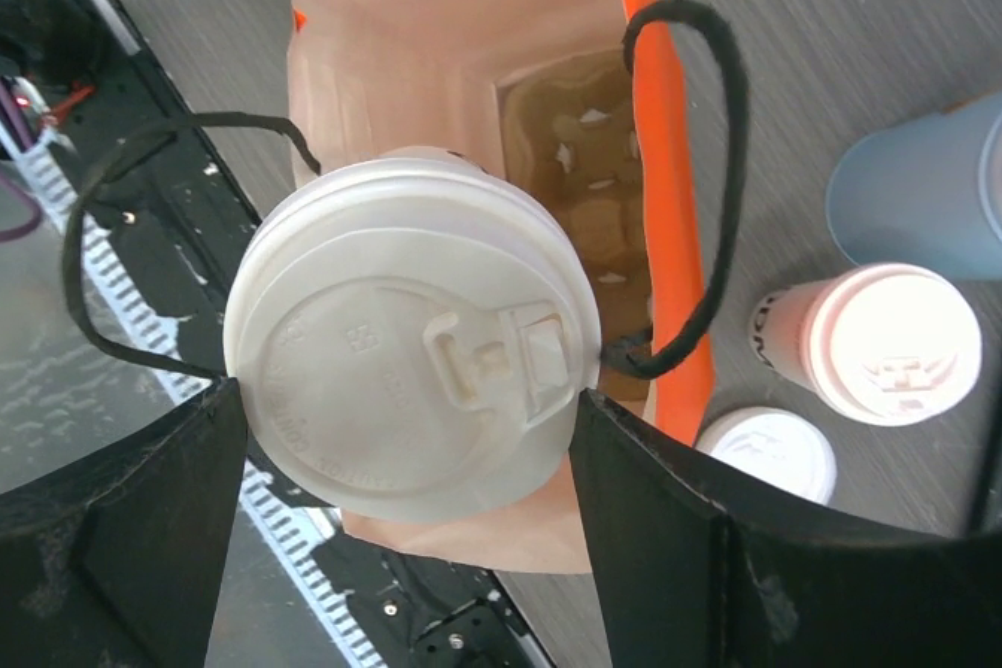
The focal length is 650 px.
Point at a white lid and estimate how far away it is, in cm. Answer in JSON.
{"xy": [761, 437], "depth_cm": 44.3}
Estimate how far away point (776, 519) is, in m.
0.071
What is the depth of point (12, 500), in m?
0.081
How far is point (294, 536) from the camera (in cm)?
48.8
